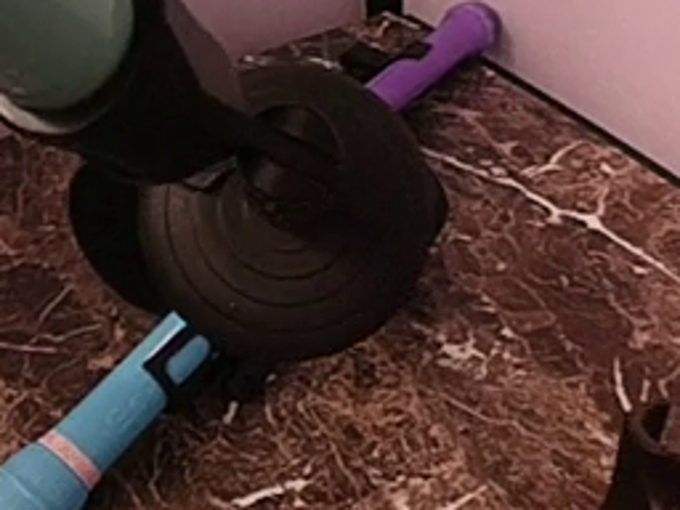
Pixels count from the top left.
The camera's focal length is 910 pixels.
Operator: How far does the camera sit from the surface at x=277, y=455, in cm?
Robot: 47.6 centimetres
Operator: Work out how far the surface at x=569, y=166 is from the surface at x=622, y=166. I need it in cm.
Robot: 4.3 centimetres
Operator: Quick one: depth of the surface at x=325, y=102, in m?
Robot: 0.326 metres
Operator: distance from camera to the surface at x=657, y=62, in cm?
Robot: 66.9 centimetres
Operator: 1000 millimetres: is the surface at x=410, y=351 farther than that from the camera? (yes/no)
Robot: no
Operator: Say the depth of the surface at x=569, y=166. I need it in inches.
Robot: 26.8 inches
